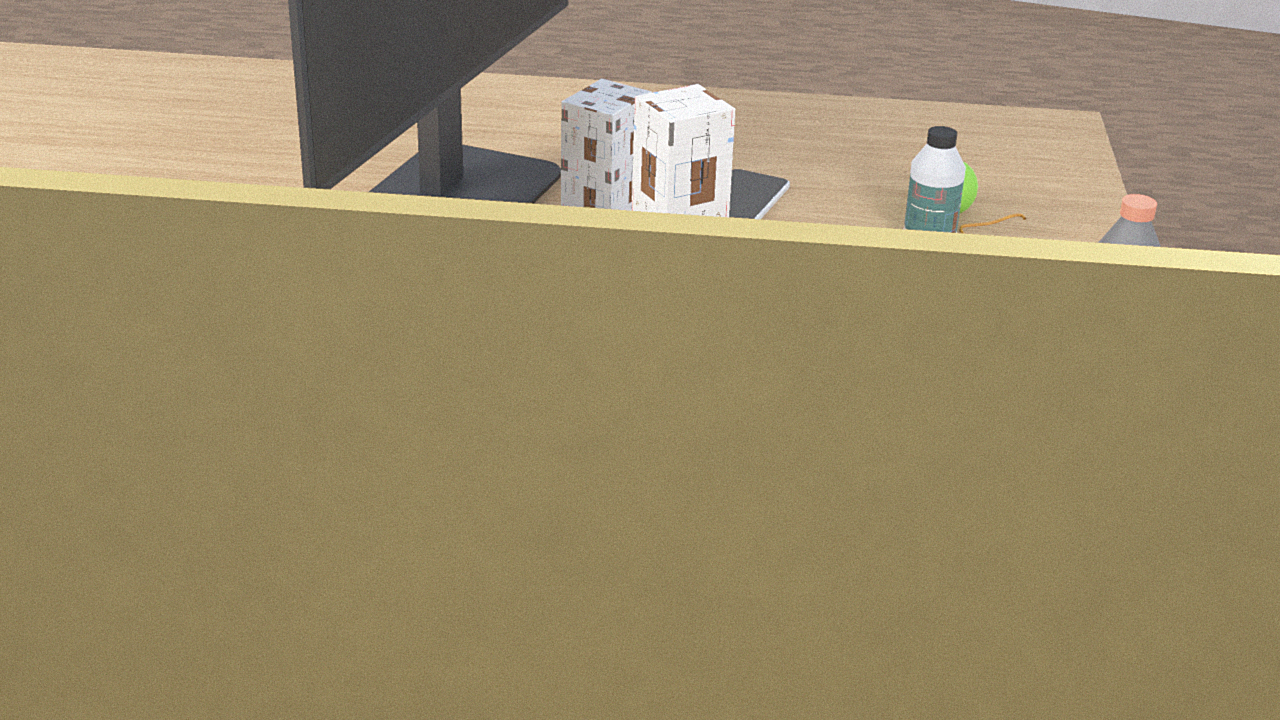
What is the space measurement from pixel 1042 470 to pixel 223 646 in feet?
1.493

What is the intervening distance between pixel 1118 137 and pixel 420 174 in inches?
88.33

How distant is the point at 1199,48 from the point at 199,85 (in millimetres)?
2816

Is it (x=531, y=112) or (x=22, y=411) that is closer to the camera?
(x=22, y=411)

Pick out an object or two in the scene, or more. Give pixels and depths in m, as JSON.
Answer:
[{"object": "bottle", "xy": [936, 184], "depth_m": 1.742}, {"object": "box", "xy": [598, 146], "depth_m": 1.760}]

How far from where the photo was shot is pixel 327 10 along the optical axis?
1.512m

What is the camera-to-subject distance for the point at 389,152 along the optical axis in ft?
6.421

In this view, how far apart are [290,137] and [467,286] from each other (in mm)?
1237

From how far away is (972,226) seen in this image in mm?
1833

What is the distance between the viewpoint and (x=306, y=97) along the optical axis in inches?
59.49

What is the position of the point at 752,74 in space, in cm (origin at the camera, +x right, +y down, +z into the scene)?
(25.9, -65.6, 391.9)

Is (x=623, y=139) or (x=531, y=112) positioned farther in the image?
(x=531, y=112)

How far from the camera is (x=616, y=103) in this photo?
5.770ft

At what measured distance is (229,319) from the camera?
836 millimetres

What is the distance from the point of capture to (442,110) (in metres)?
1.796

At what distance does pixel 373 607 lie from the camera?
92.2 centimetres

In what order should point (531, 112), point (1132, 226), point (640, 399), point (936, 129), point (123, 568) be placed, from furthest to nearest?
point (531, 112)
point (936, 129)
point (1132, 226)
point (123, 568)
point (640, 399)

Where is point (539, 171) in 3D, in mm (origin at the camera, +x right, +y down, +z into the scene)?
(-112, -210, 1900)
